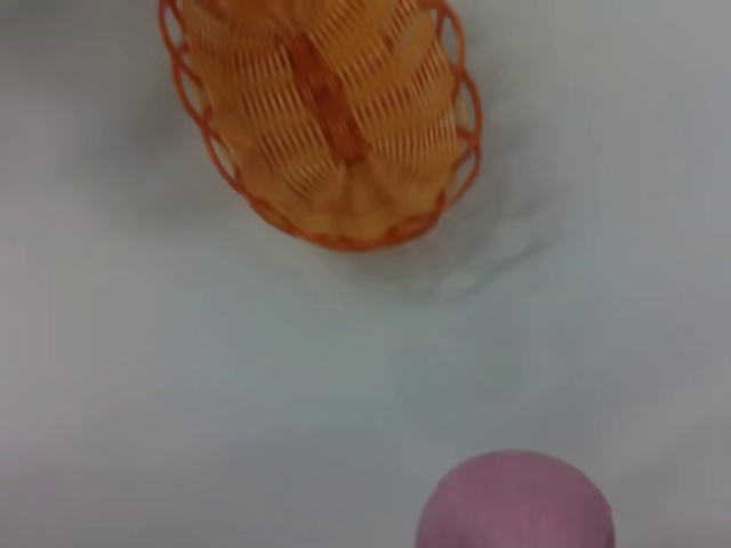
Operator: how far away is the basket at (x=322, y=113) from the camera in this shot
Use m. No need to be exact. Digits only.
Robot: 0.32
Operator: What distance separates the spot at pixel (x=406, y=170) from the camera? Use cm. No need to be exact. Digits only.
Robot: 32
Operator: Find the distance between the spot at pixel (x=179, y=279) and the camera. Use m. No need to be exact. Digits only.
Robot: 0.32
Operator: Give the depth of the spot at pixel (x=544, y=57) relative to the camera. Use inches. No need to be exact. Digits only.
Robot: 14
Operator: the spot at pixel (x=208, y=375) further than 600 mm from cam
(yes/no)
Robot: no
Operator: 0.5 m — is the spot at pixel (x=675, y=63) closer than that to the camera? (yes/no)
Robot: yes
